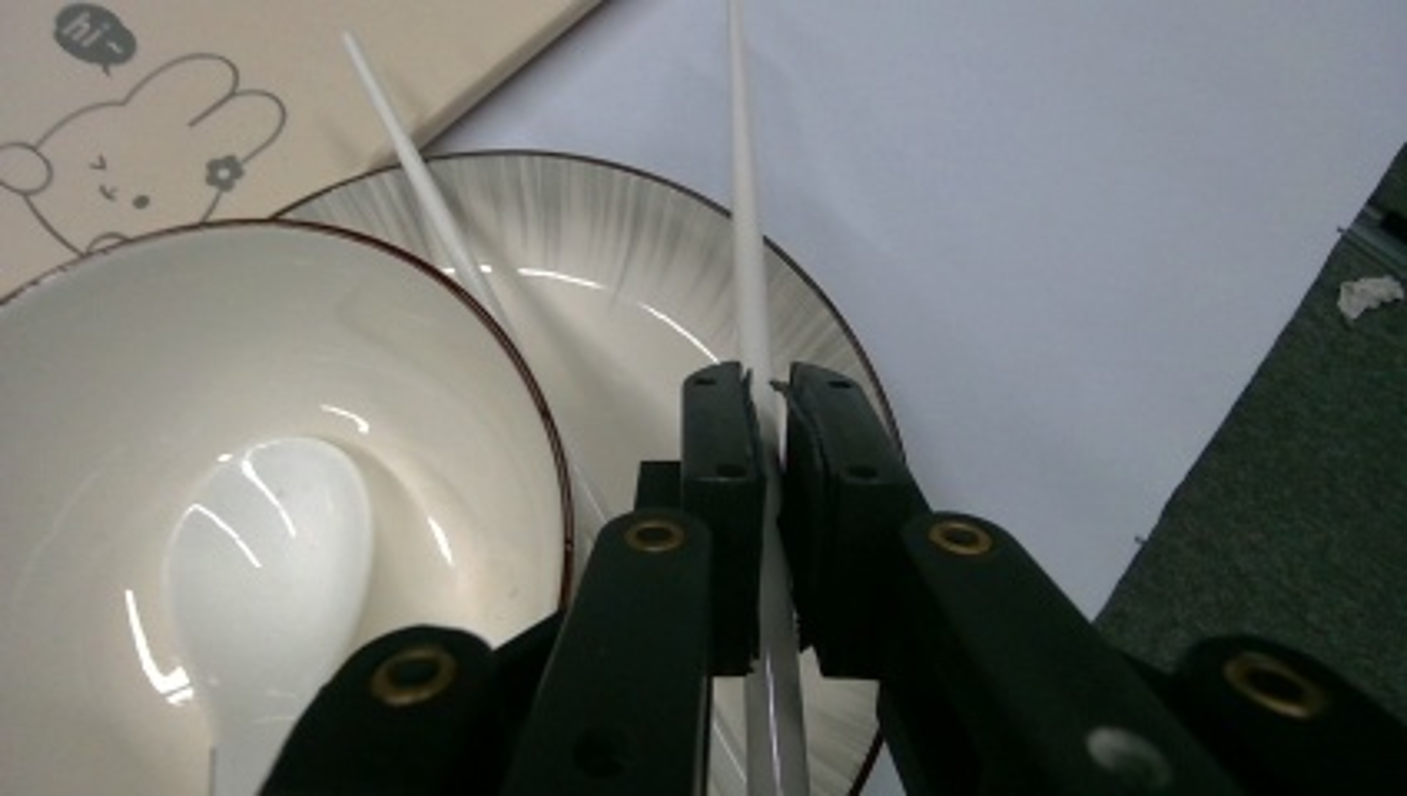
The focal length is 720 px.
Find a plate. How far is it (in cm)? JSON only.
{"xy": [602, 247], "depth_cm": 18.7}
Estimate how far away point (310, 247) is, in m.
0.12
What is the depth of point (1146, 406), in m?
0.20
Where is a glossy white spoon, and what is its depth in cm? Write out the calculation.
Pixel: (270, 538)
Edge pixels: (174, 616), (356, 616)
Size in pixels = 356 − 174 = 182 px
Actual size ≈ 3.7 cm
Distance from the camera = focal length × actual size / size in pixels = 720 × 3.7 / 182 = 14.6 cm
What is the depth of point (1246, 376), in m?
0.20
